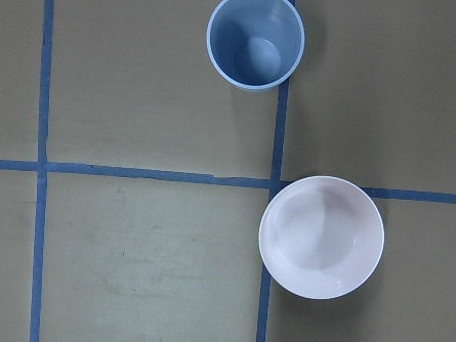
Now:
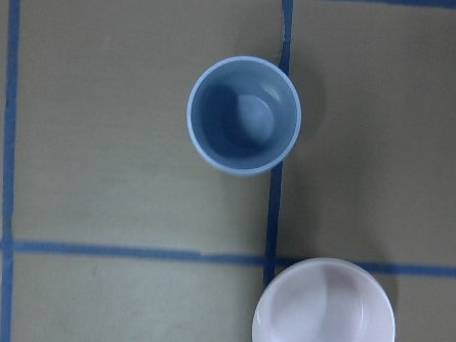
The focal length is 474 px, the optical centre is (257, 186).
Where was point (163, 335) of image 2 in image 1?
[179, 249]
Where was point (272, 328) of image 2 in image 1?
[276, 241]
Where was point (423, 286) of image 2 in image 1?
[411, 209]
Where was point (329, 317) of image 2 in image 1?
[326, 235]
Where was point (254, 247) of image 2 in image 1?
[261, 172]
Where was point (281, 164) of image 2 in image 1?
[286, 97]
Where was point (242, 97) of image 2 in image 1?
[252, 39]
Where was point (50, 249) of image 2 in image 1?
[81, 169]
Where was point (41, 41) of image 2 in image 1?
out of view
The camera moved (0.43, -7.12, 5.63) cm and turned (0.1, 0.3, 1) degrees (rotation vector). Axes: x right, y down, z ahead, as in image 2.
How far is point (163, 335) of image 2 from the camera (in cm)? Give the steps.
In image 1: (179, 249)
Lens distortion: small
With the camera's turn undone = (179, 249) rotated by (-0.1, -0.3, -1) degrees = (178, 251)
Disparity in y = 251 - 335 = -84 px
Pixels from centre = 251 - 186 = 65 px
Depth = (focal length × move down - pixels from centre × move ahead) / disparity = (474 × (-7.12) - 65 × 5.63) / (-84) = (-3374.88 - 365.95) / (-84) = -3740.83 / (-84) = 44.5 cm
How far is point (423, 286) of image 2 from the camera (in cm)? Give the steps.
In image 1: (411, 209)
Lens distortion: small
With the camera's turn undone = (411, 209) rotated by (-0.1, -0.3, -1) degrees = (409, 207)
Disparity in y = 207 - 286 = -79 px
Pixels from centre = 207 - 186 = 21 px
Depth = (focal length × move down - pixels from centre × move ahead) / disparity = (474 × (-7.12) - 21 × 5.63) / (-79) = (-3374.88 - 118.23) / (-79) = -3493.11 / (-79) = 44.2 cm
